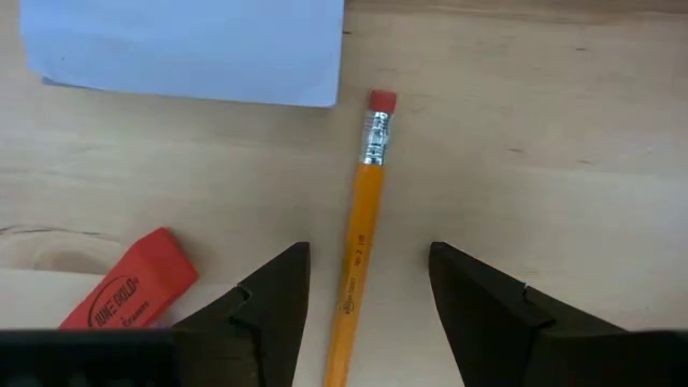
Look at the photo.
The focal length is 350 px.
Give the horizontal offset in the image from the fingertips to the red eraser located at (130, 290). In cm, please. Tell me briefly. Roughly 7.7 centimetres left for the red eraser located at (130, 290).
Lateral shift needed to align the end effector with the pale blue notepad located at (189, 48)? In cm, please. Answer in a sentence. It's 5.0 centimetres left.
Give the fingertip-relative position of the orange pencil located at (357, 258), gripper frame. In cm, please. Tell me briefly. Approximately 0.6 centimetres left, 0.1 centimetres down and 0.1 centimetres back.
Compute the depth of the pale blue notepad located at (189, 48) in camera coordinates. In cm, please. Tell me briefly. 8.9 centimetres.
